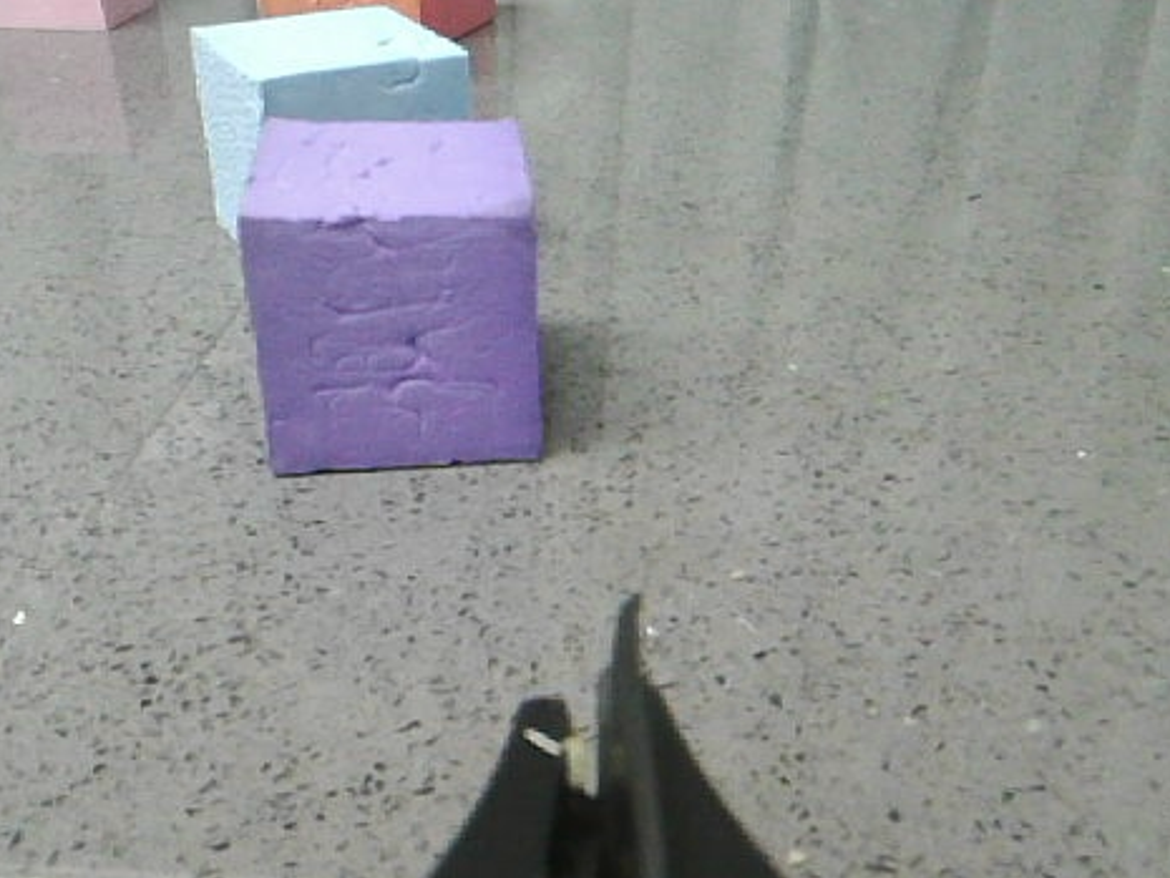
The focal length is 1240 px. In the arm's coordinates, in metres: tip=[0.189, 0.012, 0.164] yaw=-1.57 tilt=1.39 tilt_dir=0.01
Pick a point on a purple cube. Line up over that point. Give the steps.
Purple cube: at (396, 290)
Where the gripper would land: below the image
Gap right in the image ≈ -0.040 m
Gap up in the image ≈ 0.147 m
Image right, in the arm's axes = (cos(yaw), sin(yaw)) = (cos(-1.57), sin(-1.57)) = (0.001, -1.000)
Image up, in the arm's axes = (-sin(yaw), cos(yaw)) = (1.000, 0.001)
Move = gap right × image right + gap up × image up = -0.040 × (0.001, -1.000) + 0.147 × (1.000, 0.001) = (0.147, 0.040) m
Goal = tip + move = (0.189, 0.012) + (0.147, 0.040) = (0.336, 0.052) m
Distance to move = √(0.147² + 0.040²) = 0.152 m
Lined up before the move (within 0.02 m)? 0.152 ≥ 0.02, so no
